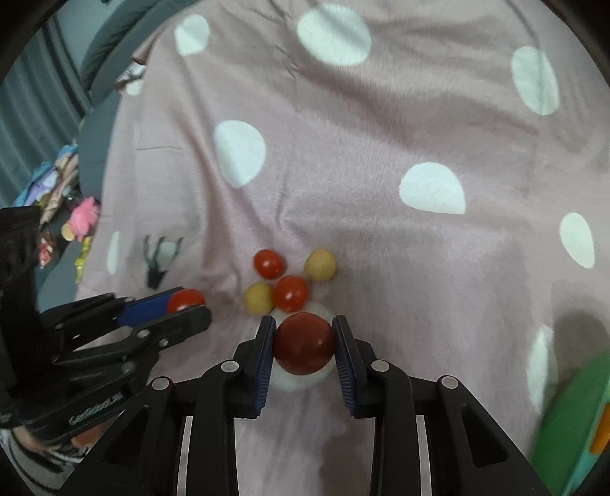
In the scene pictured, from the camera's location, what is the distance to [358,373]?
0.077 meters

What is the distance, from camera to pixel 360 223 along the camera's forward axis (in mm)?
193

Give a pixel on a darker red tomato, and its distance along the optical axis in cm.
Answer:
[304,343], 10.4 cm

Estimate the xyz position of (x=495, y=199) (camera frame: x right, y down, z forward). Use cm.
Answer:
(19.4, -6.3, 17.2)

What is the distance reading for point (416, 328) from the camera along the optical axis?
0.147m

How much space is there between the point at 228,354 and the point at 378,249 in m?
0.152

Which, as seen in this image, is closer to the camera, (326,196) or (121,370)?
(121,370)

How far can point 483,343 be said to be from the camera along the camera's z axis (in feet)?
0.374

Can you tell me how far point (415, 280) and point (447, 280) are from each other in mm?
25

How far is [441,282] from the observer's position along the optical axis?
152mm

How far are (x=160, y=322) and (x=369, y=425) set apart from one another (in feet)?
0.472

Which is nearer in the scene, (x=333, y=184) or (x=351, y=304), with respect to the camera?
(x=351, y=304)

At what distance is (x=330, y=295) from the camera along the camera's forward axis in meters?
0.189

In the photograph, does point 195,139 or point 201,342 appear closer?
point 201,342

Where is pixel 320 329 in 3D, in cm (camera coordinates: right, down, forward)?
(0.8, 3.2, 10.8)

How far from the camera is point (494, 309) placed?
118 mm

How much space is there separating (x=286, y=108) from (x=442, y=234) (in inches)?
7.47

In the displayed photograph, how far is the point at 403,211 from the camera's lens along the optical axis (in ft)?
0.604
